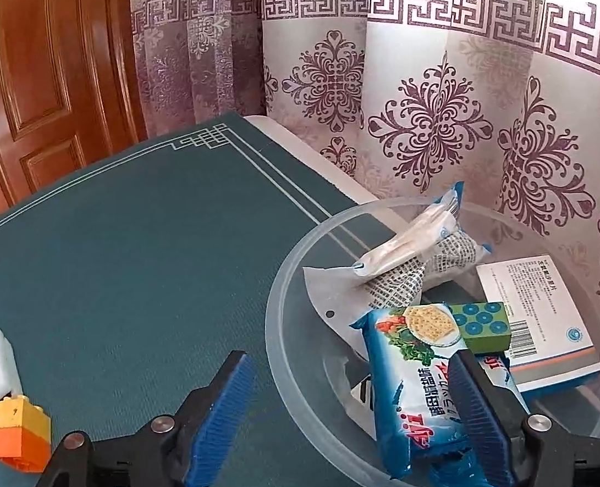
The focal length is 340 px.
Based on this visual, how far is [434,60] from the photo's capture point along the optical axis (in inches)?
9.17

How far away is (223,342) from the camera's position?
20.6 cm

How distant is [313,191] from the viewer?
326 mm

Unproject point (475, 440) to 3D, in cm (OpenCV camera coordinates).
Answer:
(4.7, 5.5, 7.3)

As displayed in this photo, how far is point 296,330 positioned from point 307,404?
0.164 feet

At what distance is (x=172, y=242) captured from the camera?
0.281 metres

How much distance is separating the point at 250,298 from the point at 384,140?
0.578 feet

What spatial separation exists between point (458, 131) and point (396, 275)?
0.202m

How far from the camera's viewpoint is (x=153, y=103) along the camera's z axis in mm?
484

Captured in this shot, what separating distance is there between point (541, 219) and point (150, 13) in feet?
1.825

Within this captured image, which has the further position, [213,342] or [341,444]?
[213,342]

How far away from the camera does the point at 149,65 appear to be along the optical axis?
44.9 cm

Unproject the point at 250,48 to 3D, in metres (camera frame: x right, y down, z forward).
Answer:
(-0.098, -0.339, 0.518)

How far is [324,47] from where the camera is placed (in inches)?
15.24

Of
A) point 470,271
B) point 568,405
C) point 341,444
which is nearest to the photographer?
point 341,444

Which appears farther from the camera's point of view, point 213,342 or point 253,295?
point 253,295

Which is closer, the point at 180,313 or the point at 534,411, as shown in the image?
the point at 534,411

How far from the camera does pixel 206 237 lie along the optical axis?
0.929ft

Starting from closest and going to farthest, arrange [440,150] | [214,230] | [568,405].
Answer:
[568,405] → [214,230] → [440,150]

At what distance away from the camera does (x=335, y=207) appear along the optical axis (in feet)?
1.000

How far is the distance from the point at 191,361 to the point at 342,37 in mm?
405

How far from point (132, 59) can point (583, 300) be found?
3.333ft

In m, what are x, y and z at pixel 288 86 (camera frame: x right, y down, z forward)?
(-0.021, -0.210, 0.421)
